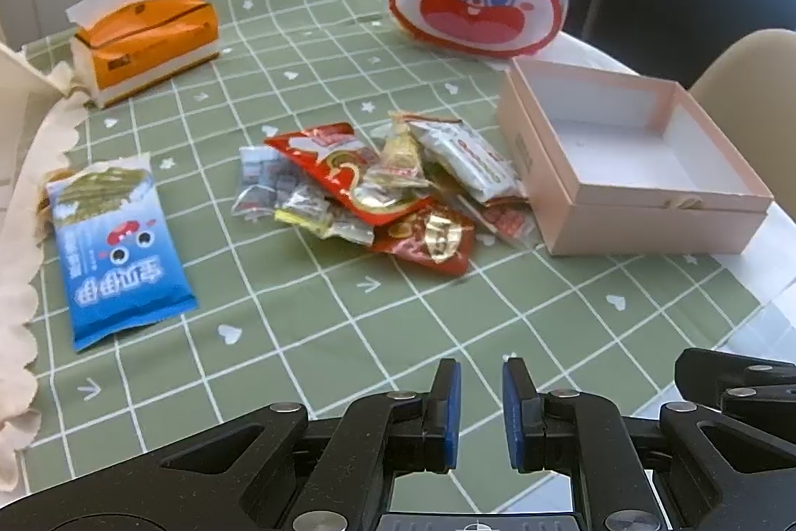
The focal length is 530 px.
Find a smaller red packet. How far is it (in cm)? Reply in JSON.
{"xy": [436, 236], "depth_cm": 37.6}
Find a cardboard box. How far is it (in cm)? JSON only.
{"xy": [621, 162], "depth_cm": 51.7}
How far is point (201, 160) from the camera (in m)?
0.409
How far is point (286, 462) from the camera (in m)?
0.080
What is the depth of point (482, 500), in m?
0.265
